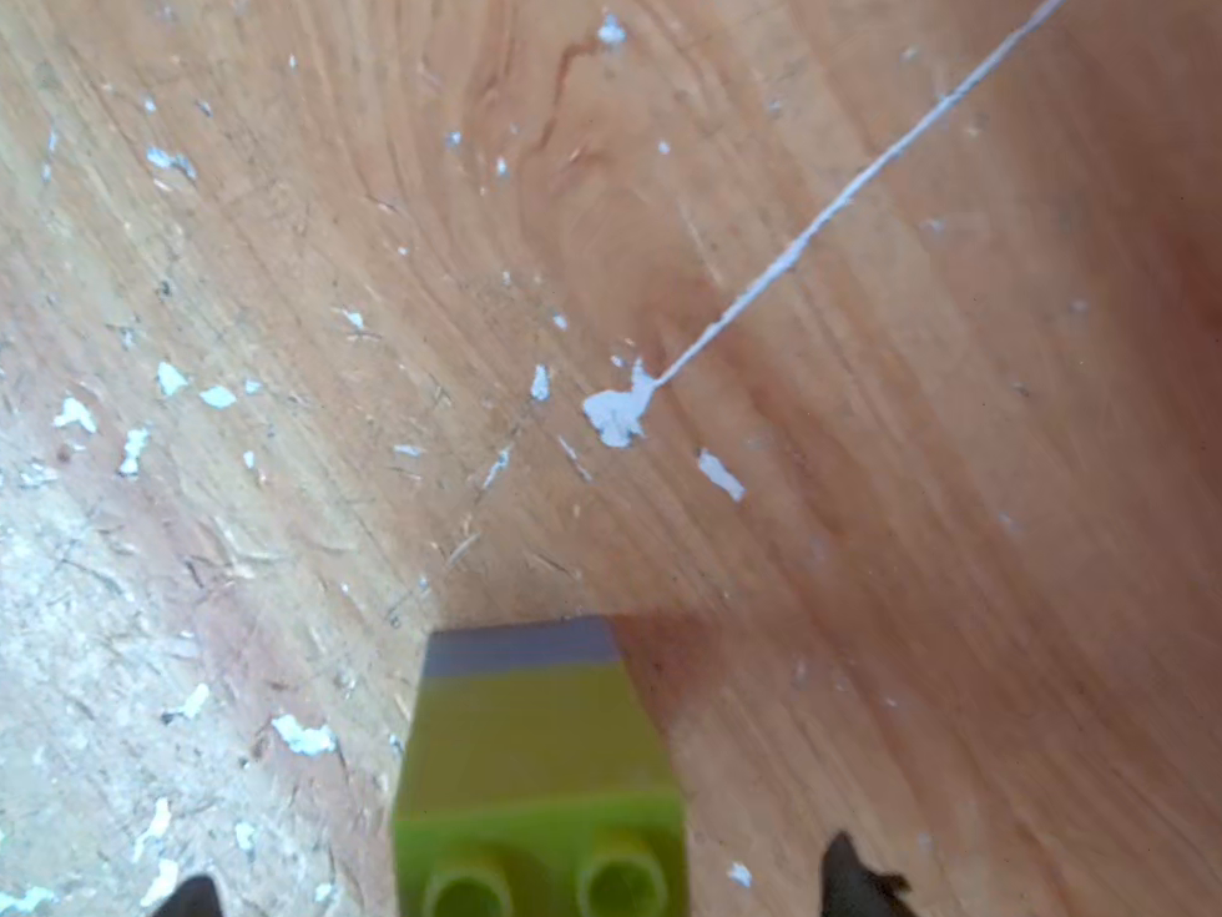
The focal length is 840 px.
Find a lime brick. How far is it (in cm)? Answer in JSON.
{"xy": [540, 747], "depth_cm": 10.1}
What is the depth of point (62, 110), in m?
0.136
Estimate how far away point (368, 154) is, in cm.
13.9
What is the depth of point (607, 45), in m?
0.138
